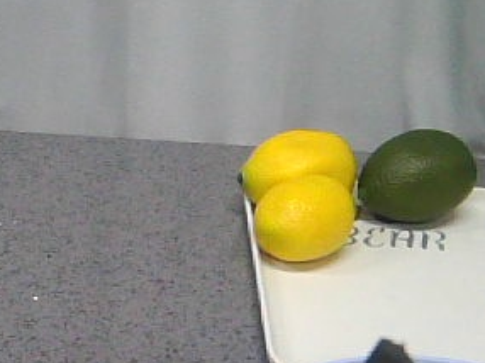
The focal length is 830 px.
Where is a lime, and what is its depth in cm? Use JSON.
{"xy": [419, 173], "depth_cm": 59.0}
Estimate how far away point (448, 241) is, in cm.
60.3
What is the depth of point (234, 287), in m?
0.540
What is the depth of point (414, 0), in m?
0.690
